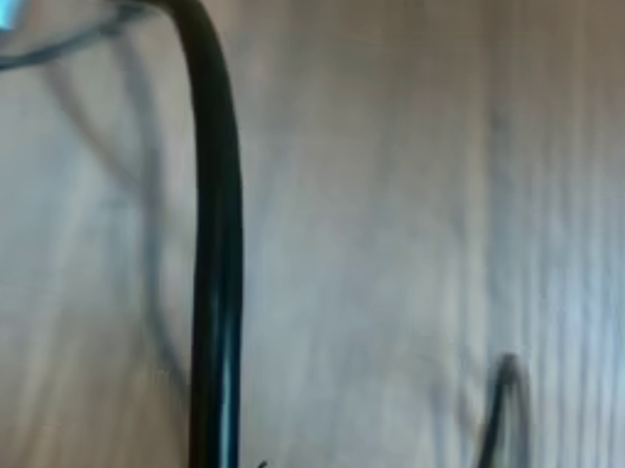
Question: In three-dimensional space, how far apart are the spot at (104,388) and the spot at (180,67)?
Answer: They're about 0.135 m apart.

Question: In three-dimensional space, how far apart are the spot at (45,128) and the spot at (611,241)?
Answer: They're about 0.248 m apart.

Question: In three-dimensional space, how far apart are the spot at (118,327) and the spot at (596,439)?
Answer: They're about 0.210 m apart.

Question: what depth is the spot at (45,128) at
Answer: I'd say 0.314 m.

